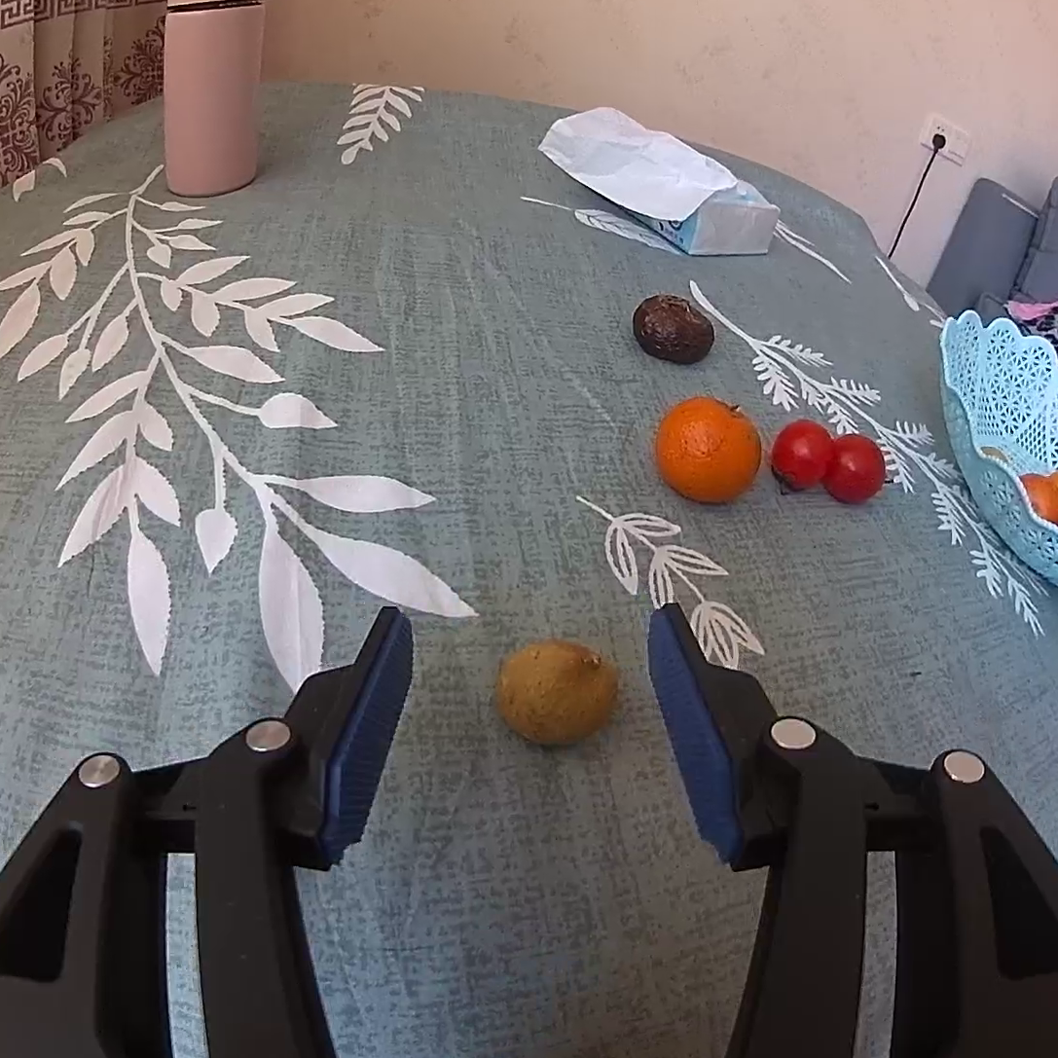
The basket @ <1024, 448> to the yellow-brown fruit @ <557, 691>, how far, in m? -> 0.368 meters.
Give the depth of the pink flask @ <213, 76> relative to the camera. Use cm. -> 26.5 centimeters.
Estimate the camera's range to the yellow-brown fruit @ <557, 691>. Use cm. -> 12.8 centimeters.
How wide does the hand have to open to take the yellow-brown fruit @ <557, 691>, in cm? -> 2.9 centimeters.
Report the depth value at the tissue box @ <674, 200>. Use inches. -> 13.3 inches.
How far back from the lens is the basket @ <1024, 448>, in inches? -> 11.7 inches.
